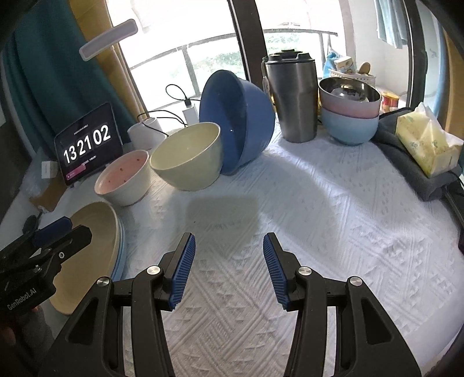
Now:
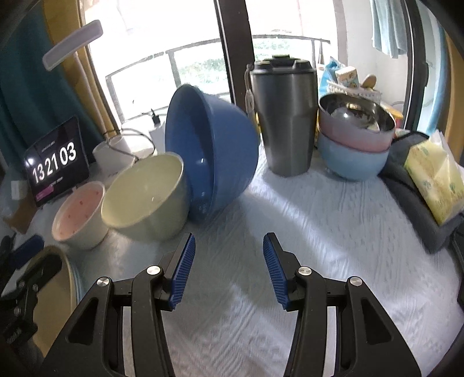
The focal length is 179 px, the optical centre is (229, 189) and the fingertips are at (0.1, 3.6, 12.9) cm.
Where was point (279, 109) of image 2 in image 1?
[288, 89]
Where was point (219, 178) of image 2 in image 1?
[248, 139]
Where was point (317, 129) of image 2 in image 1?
[319, 104]
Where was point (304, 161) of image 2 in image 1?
[311, 129]
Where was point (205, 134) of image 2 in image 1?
[235, 107]
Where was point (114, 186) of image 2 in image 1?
[159, 148]
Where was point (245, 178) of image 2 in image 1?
[264, 141]
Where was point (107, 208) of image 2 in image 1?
[154, 162]
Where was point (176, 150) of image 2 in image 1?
[211, 120]
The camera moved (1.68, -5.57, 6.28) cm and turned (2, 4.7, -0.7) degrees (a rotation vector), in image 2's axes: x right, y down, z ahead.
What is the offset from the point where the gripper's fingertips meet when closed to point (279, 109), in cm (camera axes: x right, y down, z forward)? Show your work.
Same point in image 1: (288, 89)
Lens distortion: too large to triangulate
Depth by eye ≈ 19.0 cm
Right of the camera ≈ 5.9 cm
Down from the camera ≈ -9.4 cm
From the fingertips = (right, down, depth) - fingertips = (5.9, -9.4, 19.0) - (0.1, 3.6, 12.9) = (5.8, -13.0, 6.1) cm
Between the fingers? no
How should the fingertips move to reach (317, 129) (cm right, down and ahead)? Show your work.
Same point in image 1: (319, 104)
Lens distortion: too large to triangulate
Depth by eye ≈ 21.9 cm
Right of the camera ≈ 12.4 cm
Down from the camera ≈ -8.4 cm
From the fingertips = (right, down, depth) - fingertips = (12.4, -8.4, 21.9) - (0.1, 3.6, 12.9) = (12.3, -12.0, 9.0) cm
Between the fingers? no
